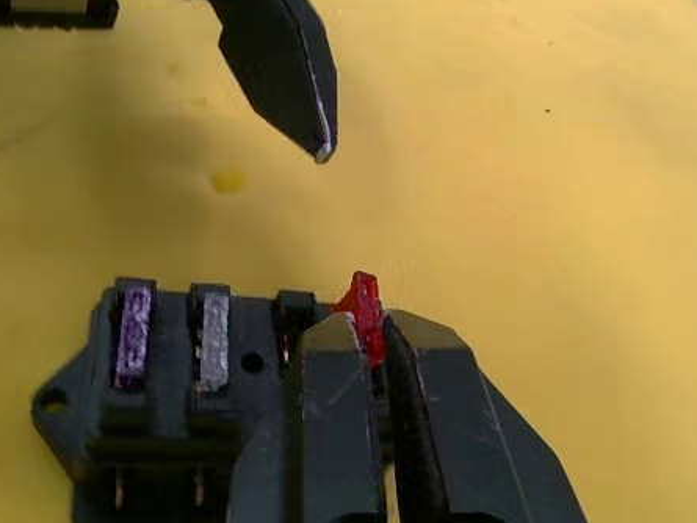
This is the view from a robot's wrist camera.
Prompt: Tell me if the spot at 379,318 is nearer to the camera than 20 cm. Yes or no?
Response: Yes

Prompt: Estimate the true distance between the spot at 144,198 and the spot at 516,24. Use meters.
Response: 0.224 m

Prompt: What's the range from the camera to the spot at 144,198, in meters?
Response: 0.167 m

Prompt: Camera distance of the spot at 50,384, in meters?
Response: 0.125 m

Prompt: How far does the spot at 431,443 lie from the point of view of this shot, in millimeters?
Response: 66 mm

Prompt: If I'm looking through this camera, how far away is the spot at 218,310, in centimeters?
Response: 12.5 cm

